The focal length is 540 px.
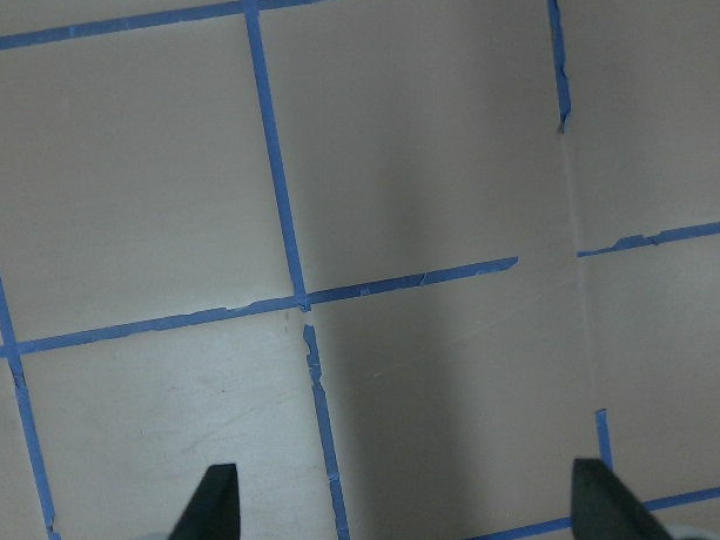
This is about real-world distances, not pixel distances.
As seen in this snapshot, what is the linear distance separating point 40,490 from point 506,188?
18.43 inches

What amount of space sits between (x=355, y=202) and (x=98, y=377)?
258 mm

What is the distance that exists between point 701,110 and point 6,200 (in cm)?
58.2

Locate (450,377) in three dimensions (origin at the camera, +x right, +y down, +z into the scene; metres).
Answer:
(0.078, 0.093, 0.469)

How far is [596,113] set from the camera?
461 millimetres

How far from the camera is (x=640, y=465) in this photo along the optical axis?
0.49 meters

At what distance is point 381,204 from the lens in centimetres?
45.5

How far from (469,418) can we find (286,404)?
0.522 ft

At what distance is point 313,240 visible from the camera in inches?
17.87

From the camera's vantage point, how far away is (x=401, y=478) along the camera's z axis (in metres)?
0.47

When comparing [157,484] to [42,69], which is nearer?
[42,69]

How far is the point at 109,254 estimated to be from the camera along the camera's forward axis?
0.44 m

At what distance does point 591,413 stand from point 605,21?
0.34 metres

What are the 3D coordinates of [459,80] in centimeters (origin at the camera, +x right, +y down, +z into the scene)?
(8.2, -15.7, 45.2)

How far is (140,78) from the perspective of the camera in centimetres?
43.6

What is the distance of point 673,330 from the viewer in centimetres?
47.9

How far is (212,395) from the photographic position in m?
0.46

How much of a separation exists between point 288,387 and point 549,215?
0.873 feet

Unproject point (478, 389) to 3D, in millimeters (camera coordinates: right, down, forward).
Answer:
(103, 103, 472)
